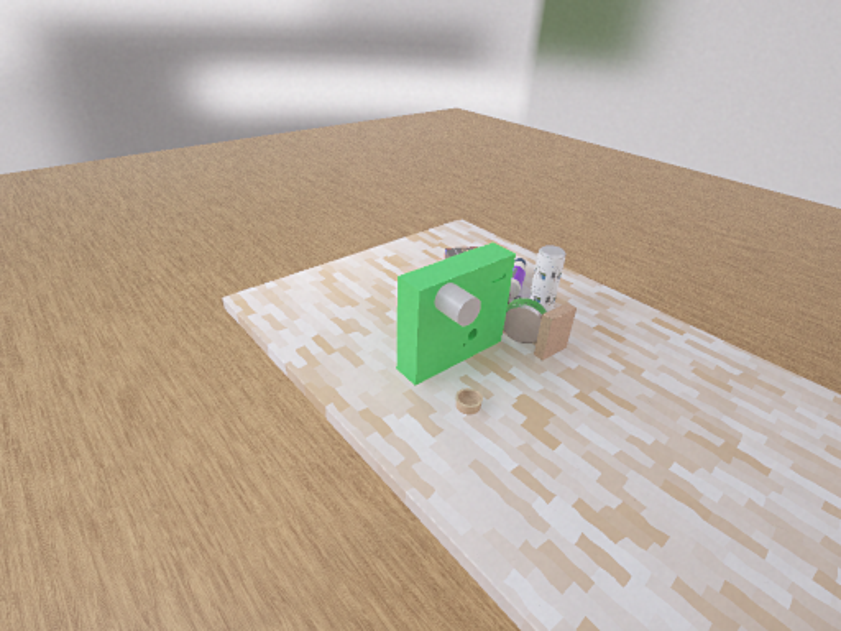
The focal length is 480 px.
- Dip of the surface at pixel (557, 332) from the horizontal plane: 89°
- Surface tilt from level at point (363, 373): 0°
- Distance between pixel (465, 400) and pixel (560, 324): 0.226 metres
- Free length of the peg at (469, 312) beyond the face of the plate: 0.053 metres
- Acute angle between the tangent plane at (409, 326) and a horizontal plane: 90°
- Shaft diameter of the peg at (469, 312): 0.048 metres
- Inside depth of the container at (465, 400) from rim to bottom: 0.015 metres
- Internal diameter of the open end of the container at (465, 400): 0.035 metres
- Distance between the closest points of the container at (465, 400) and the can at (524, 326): 0.179 metres
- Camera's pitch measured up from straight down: 56°
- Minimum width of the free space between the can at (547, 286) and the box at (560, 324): 0.099 metres
